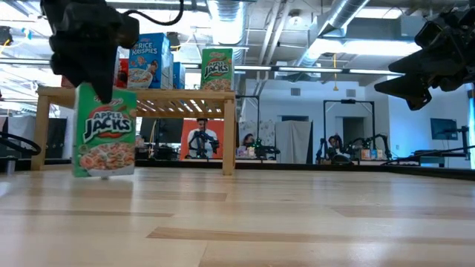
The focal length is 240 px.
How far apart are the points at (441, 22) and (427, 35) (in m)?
0.027
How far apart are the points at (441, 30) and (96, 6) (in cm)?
46.4
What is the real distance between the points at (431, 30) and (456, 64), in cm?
10.2
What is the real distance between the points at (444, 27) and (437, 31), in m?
0.012
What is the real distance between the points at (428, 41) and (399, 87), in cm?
8.4
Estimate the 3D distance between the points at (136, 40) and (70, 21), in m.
0.130
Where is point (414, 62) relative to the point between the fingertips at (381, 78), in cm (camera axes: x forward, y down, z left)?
-4.0, -1.2, -2.0
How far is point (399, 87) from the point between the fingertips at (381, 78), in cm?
5.0
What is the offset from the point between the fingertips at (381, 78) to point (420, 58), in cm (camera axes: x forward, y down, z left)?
-4.2, -1.7, -2.7
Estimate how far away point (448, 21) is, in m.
0.349
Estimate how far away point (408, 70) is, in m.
0.328
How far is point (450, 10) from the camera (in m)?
0.340
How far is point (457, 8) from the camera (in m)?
0.341
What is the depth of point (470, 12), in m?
0.285
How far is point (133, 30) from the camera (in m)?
0.358
